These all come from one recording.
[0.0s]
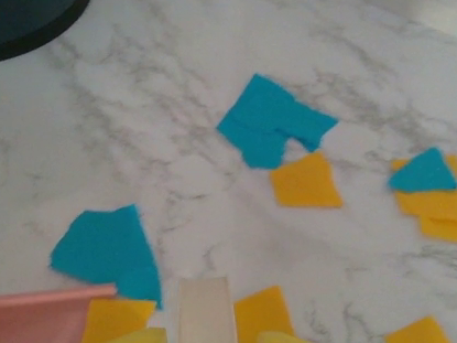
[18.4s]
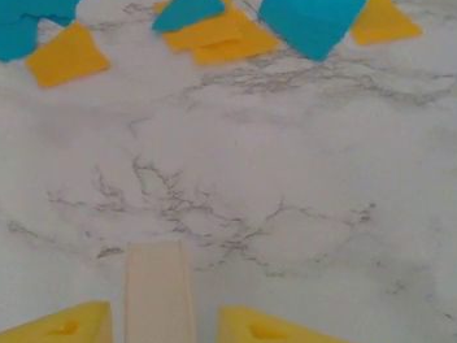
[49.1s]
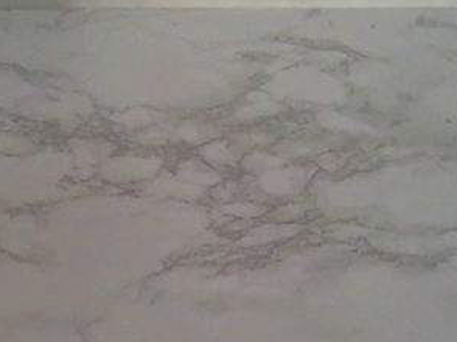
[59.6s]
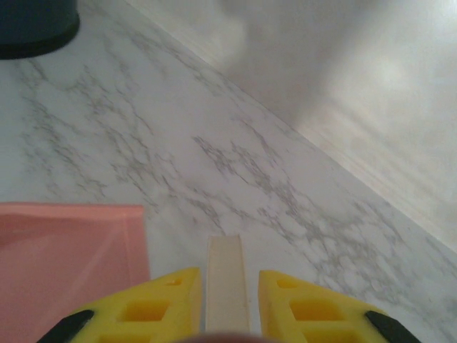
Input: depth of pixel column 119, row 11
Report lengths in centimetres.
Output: 43.9 cm
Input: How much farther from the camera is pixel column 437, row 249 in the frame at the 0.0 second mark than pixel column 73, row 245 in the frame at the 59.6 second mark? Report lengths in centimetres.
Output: 11.7 cm
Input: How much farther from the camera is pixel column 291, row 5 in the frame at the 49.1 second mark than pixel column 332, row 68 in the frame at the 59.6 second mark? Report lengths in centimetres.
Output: 14.4 cm
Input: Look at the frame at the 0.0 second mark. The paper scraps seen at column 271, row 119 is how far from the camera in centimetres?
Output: 37.6 cm
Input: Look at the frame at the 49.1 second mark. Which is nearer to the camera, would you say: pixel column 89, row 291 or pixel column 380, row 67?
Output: Pixel column 89, row 291
